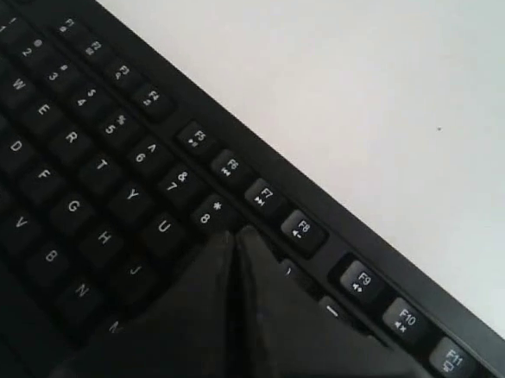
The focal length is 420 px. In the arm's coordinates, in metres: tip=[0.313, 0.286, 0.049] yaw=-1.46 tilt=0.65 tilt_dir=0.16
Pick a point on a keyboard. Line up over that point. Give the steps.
Keyboard: pixel (66, 148)
Where the gripper would land: (233, 285)
Gap right in the picture ≈ -0.072 m
Gap up in the picture ≈ 0.055 m
Picture right, in the arm's axes = (cos(yaw), sin(yaw)) = (cos(-1.46), sin(-1.46)) = (0.111, -0.994)
Picture up, in the arm's axes = (-sin(yaw), cos(yaw)) = (0.994, 0.111)
Move = gap right · picture right + gap up · picture up = -0.072 · (0.111, -0.994) + 0.055 · (0.994, 0.111) = (0.047, 0.078) m
Target = tip + move = (0.313, 0.286) + (0.047, 0.078) = (0.360, 0.364) m
Length of the move = √(0.047² + 0.078²) = 0.091 m
Lined up to begin with (within 0.02 m)? 0.091 ≥ 0.02, so no
